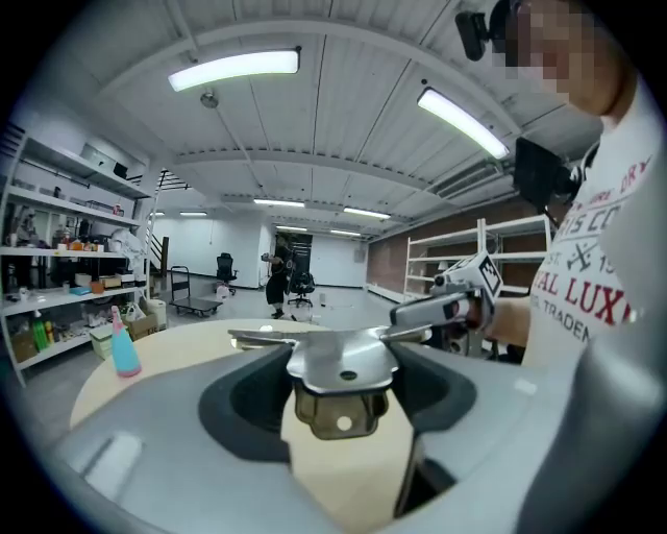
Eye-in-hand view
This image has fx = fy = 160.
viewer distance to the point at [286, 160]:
2.16 m.
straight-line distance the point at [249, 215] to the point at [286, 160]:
3.30 m.
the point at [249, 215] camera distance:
4.73 m.
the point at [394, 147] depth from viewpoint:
1.87 m.
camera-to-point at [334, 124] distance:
1.58 m.
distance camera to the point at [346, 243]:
5.33 m.
